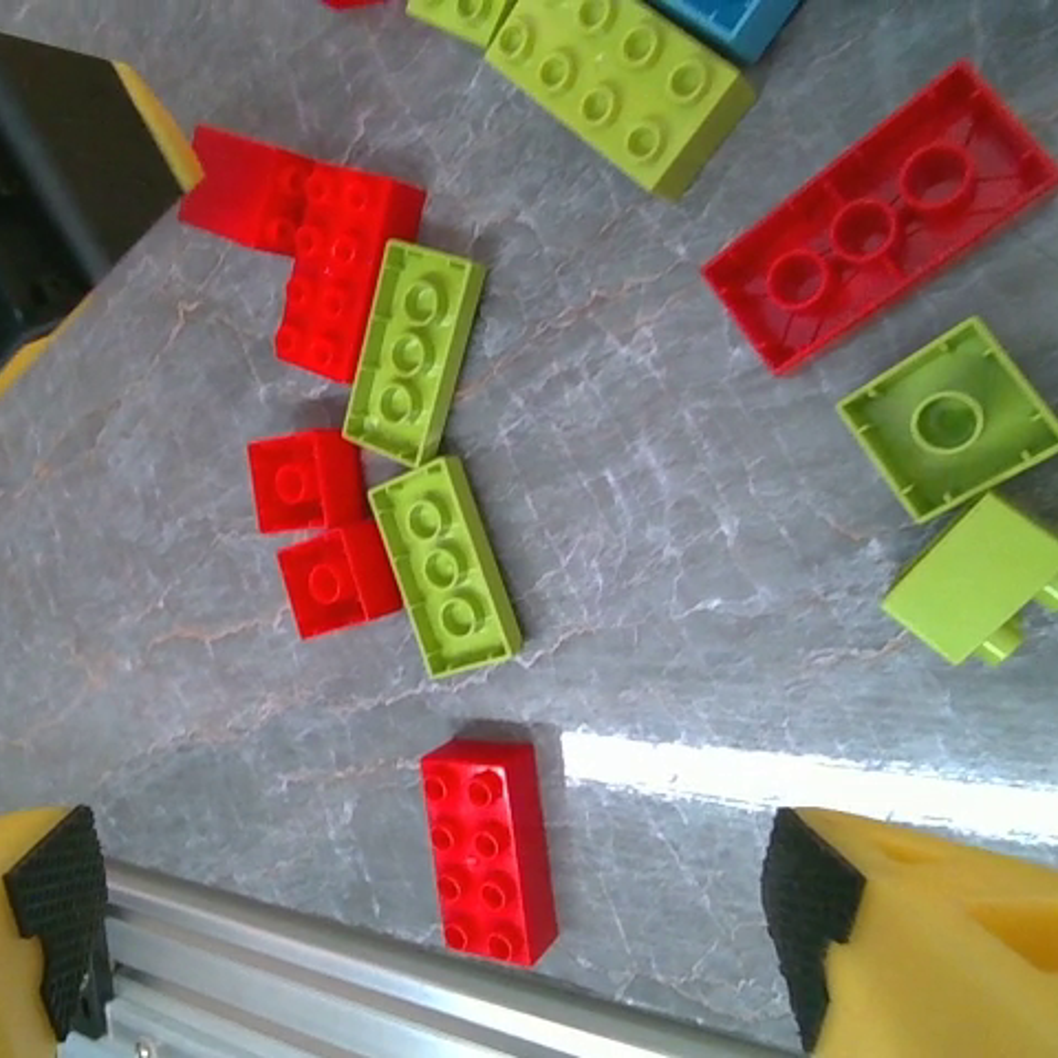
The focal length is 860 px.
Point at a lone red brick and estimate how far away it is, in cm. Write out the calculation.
Pixel: (486, 849)
Edges: (475, 739), (503, 960)
Span in the image = sqrt((503 - 475)^2 + (960 - 739)^2) = 223 px
Physical span ≈ 6.7 cm
Distance = focal length * physical span / span in the image = 860 * 6.7 / 223 = 25.8 cm
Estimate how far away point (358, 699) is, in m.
0.310
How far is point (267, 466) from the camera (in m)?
0.295
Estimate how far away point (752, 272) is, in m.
0.202
